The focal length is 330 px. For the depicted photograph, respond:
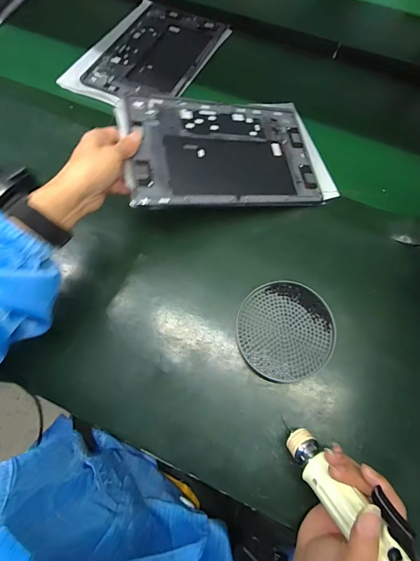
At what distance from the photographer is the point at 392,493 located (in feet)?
0.92

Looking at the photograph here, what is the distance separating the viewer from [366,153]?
911 millimetres

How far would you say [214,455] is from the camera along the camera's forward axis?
371 millimetres

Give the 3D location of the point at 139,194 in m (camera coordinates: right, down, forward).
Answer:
(-0.079, -0.099, 0.380)

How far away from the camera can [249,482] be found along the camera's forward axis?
1.181ft

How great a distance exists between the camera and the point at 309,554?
30.0 centimetres

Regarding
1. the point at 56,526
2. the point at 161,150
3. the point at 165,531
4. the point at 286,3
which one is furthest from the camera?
the point at 286,3

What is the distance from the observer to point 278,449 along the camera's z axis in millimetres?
368

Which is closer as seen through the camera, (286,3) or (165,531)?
(165,531)

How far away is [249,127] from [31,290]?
349mm

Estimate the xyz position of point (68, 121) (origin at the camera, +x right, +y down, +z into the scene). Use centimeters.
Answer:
(-23.4, -26.6, 54.8)

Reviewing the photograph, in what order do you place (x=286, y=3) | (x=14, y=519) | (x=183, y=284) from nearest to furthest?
1. (x=14, y=519)
2. (x=183, y=284)
3. (x=286, y=3)

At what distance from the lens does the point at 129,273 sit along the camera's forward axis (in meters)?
0.45

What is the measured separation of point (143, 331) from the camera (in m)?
0.42

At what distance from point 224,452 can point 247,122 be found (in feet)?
1.40

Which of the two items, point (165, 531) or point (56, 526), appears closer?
point (56, 526)

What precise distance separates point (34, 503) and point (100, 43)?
680 millimetres

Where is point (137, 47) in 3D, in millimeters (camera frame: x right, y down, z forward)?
(-135, -438, 596)

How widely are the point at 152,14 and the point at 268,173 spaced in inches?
18.26

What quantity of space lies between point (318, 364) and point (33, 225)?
0.34 metres

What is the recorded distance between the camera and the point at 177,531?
0.34 metres

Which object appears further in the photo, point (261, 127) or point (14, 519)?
point (261, 127)

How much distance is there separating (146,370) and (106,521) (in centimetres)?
15.2
